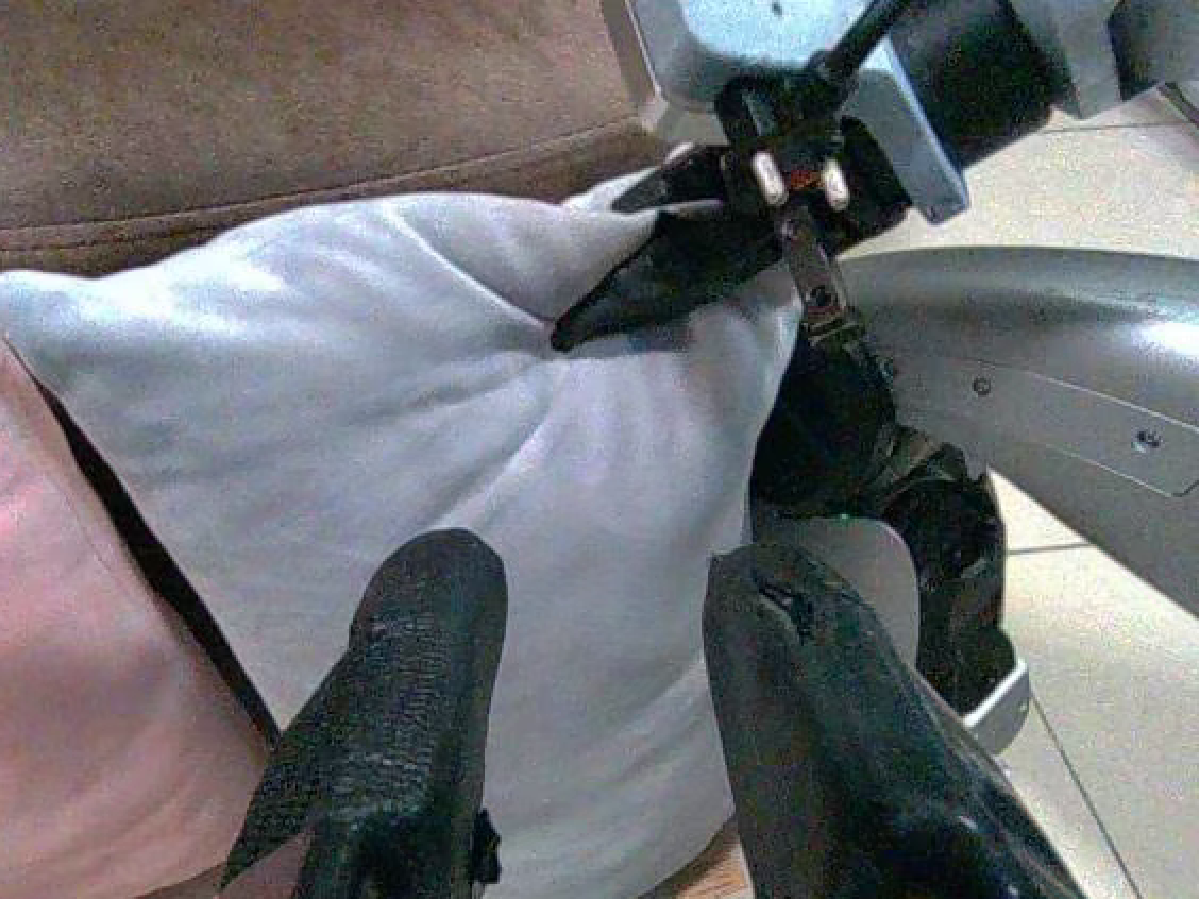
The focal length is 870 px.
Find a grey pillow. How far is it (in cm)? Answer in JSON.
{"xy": [328, 383], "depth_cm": 24.1}
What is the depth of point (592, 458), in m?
0.272
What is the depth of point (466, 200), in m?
0.240
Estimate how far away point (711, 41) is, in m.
0.164
